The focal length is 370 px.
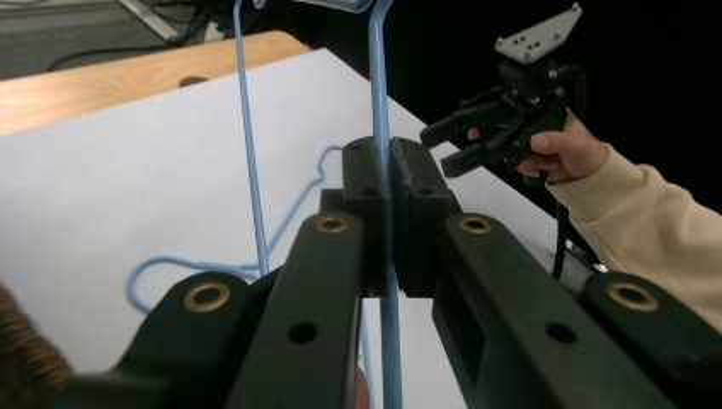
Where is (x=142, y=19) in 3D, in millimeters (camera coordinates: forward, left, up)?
(1642, 981, 829)

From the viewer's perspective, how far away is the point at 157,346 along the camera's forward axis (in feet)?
0.17

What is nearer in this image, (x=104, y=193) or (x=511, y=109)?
(x=104, y=193)

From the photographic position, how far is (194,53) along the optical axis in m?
0.54

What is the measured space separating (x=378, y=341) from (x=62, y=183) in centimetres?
31.2

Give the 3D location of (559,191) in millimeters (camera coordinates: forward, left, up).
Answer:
(406, -219, 14)

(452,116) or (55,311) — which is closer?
(55,311)

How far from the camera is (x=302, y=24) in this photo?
154.8 cm

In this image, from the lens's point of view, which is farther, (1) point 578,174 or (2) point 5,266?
(1) point 578,174

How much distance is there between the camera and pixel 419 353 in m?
0.34

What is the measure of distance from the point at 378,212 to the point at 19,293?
30.2 cm

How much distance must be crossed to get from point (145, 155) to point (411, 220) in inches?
14.50

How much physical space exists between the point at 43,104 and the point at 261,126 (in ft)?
0.73

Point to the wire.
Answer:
(383, 128)

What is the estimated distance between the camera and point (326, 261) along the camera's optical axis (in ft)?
0.22

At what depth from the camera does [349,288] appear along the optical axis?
0.201ft

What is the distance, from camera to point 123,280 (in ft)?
0.94

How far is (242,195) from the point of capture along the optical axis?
1.259 ft
